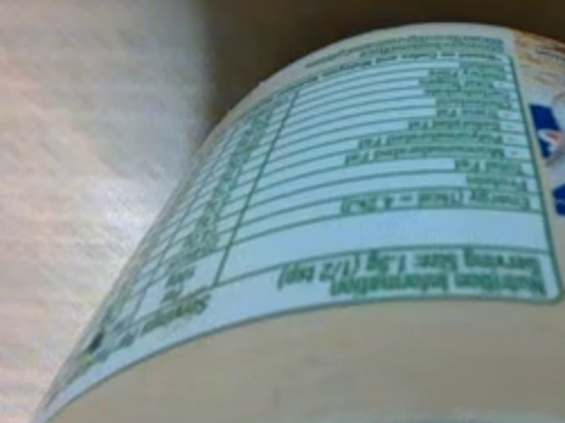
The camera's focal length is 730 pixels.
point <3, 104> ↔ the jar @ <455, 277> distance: 7.4 cm.
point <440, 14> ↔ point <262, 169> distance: 3.0 cm.
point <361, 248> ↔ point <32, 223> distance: 7.3 cm.
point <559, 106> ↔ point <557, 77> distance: 0.6 cm.
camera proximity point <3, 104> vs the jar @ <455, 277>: The jar @ <455, 277>.
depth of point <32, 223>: 11.3 cm.
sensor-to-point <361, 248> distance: 5.2 cm.
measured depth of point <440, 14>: 8.0 cm.
